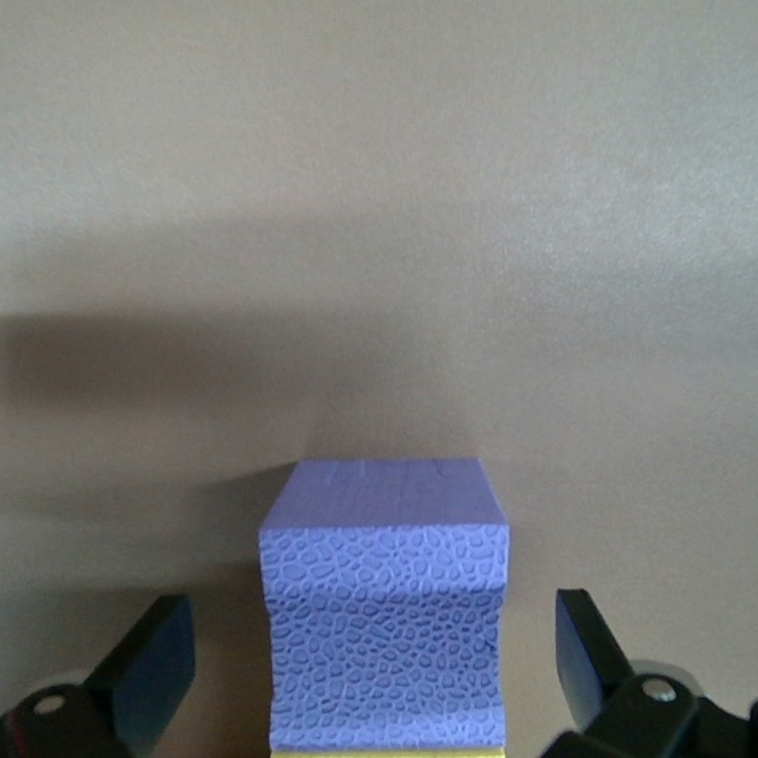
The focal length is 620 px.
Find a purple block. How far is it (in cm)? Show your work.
Location: (382, 551)
Edges: (269, 606), (503, 603)
Size in the image = √((503 − 269)² + (606 − 603)²) = 234 px
Physical size ≈ 5.6 cm
Depth = focal length × physical size / size in the image = 620 × 5.6 / 234 = 14.8 cm
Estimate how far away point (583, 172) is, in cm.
19.1
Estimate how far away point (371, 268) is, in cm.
19.4
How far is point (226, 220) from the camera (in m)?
0.191
